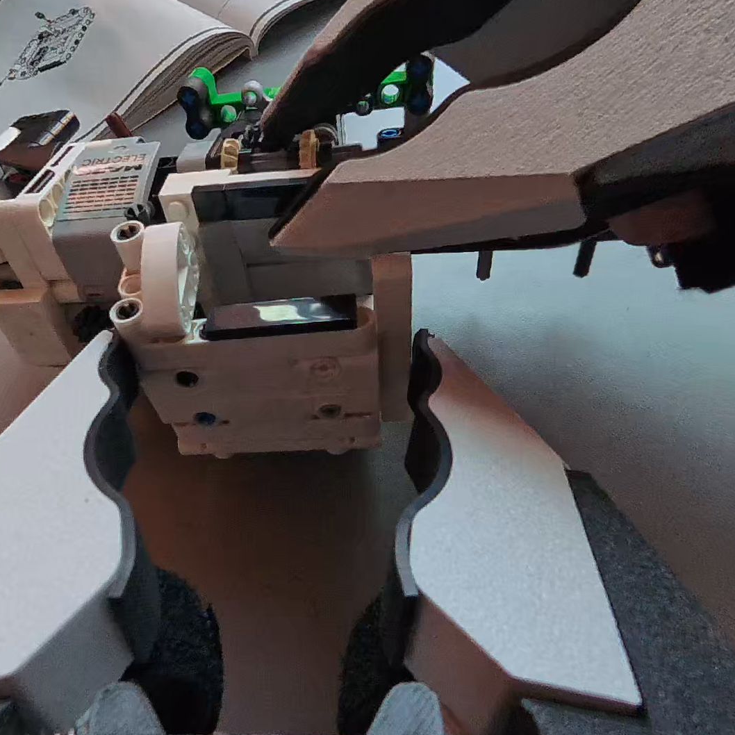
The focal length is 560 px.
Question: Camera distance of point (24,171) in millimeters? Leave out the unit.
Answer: 153

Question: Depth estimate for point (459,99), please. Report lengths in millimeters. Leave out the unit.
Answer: 102

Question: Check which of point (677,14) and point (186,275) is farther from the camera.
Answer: point (186,275)

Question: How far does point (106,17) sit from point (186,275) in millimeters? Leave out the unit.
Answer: 287

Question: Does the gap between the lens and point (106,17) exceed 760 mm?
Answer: no

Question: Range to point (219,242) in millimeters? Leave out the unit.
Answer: 135

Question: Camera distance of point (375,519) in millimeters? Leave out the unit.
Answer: 174

